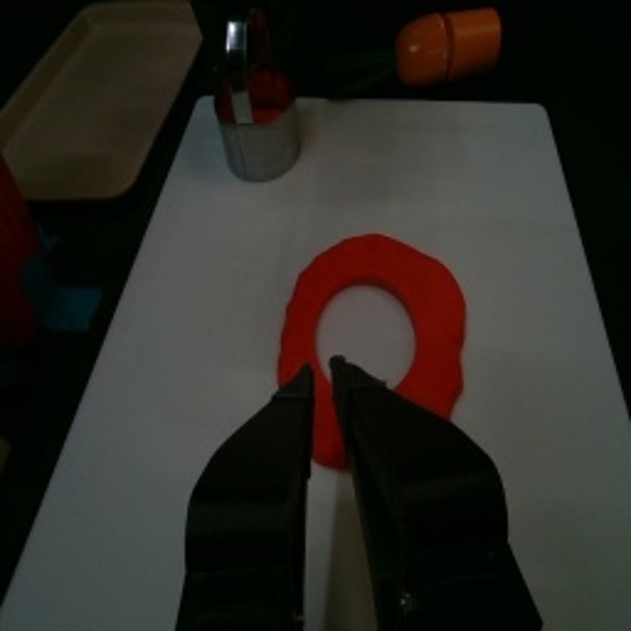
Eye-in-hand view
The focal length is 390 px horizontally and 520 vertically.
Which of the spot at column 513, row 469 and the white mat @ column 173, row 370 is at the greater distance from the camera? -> The white mat @ column 173, row 370
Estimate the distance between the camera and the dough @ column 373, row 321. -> Approx. 22.2 cm
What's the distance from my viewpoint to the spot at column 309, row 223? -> Approx. 26.1 cm
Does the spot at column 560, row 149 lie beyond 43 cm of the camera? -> Nope
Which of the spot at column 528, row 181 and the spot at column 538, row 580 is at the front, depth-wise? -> The spot at column 538, row 580
